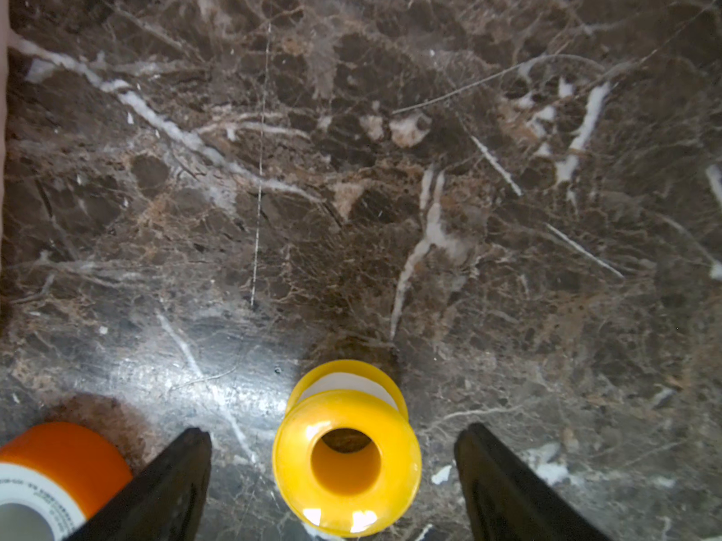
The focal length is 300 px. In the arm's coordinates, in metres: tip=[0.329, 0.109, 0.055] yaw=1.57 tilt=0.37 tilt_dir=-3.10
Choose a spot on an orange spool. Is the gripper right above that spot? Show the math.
Orange spool: at (41, 485)
Going straight down, the gripper lands at: (336, 405)
Offset right in the picture ≈ -0.121 m
Offset up in the picture ≈ -0.036 m
Picture right, in the arm's axes = (cos(yaw), sin(yaw)) = (cos(1.57), sin(1.57)) = (0.001, 1.000)
Picture up, in the arm's axes = (-sin(yaw), cos(yaw)) = (-1.000, 0.001)
Move = offset right × picture right + offset up × picture up = -0.121 × (0.001, 1.000) + (-0.036) × (-1.000, 0.001) = (0.036, -0.121) m
New position = tip + move = (0.329, 0.109) + (0.036, -0.121) = (0.365, -0.012) m
Distance to move = √(0.036² + (-0.121)²) = 0.126 m
Lined up (within 0.02 m)? 0.126 ≥ 0.02, so no
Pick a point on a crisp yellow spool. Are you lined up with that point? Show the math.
Crisp yellow spool: at (348, 492)
Going straight down, the gripper lands at: (336, 405)
Offset right in the picture ≈ 0.005 m
Offset up in the picture ≈ -0.035 m
Picture right, in the arm's axes = (cos(yaw), sin(yaw)) = (cos(1.57), sin(1.57)) = (0.001, 1.000)
Picture up, in the arm's axes = (-sin(yaw), cos(yaw)) = (-1.000, 0.001)
Move = offset right × picture right + offset up × picture up = 0.005 × (0.001, 1.000) + (-0.035) × (-1.000, 0.001) = (0.035, 0.005) m
New position = tip + move = (0.329, 0.109) + (0.035, 0.005) = (0.364, 0.114) m
Distance to move = √(0.035² + 0.005²) = 0.035 m
Lined up (within 0.02 m)? 0.035 ≥ 0.02, so no
